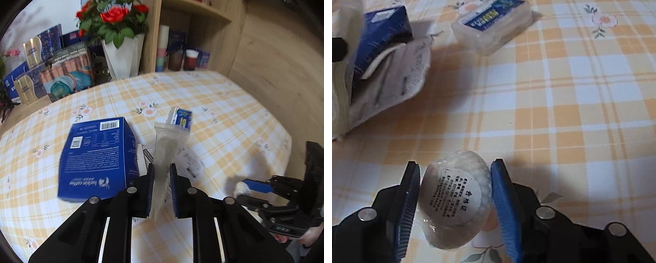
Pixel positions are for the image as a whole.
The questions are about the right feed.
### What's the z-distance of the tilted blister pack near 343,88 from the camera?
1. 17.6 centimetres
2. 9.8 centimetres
1

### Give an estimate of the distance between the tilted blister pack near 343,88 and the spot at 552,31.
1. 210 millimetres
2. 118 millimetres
1

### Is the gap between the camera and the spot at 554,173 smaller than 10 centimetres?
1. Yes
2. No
2

